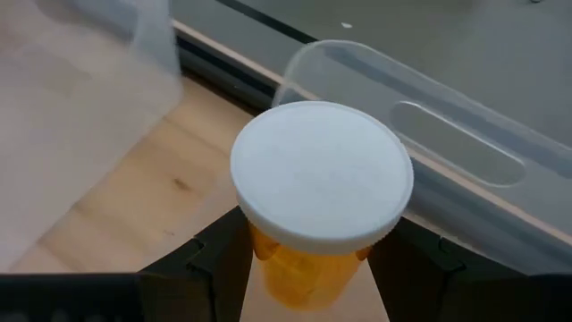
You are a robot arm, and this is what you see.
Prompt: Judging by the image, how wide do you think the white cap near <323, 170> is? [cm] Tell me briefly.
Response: Around 4.3 cm, I'd say.

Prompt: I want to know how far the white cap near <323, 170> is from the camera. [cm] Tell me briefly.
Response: Approximately 7.0 cm.

